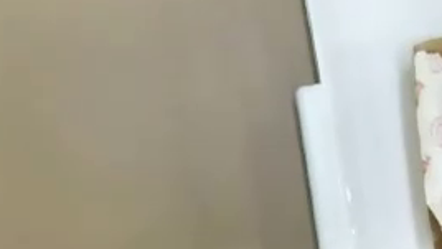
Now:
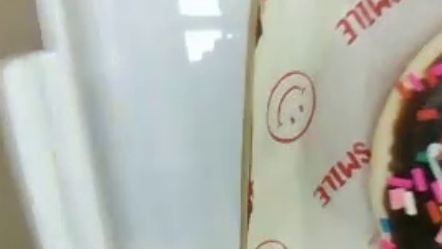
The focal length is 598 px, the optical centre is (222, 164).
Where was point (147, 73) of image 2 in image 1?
[356, 107]
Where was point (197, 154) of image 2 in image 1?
[379, 146]
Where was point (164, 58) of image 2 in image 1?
[363, 100]
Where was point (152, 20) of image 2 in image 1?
[358, 82]
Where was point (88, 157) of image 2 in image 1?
[337, 141]
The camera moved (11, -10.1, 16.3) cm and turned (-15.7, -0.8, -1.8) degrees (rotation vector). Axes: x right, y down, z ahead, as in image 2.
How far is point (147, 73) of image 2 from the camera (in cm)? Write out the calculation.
Match in image 1: (356, 107)
Lens distortion: small
Without the rotation = (356, 107) rotated by (15.7, 0.8, 1.8) degrees = (379, -63)
Shift in x = 379 - 147 = 232 px
Pixels from centre = 379 - 222 = 157 px
Depth = (focal length × move right - pixels from centre × move ahead) / shift = (598 × 11 - 157 × 16.3) / 232 = (6578 - 2559.1) / 232 = 4018.9 / 232 = 17.3 cm
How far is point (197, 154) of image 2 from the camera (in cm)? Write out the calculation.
Match in image 1: (379, 146)
Lens distortion: small
Without the rotation = (379, 146) rotated by (15.7, 0.8, 1.8) degrees = (399, -19)
Shift in x = 399 - 197 = 202 px
Pixels from centre = 399 - 222 = 177 px
Depth = (focal length × move right - pixels from centre × move ahead) / shift = (598 × 11 - 177 × 16.3) / 202 = (6578 - 2885.1) / 202 = 3692.9 / 202 = 18.3 cm
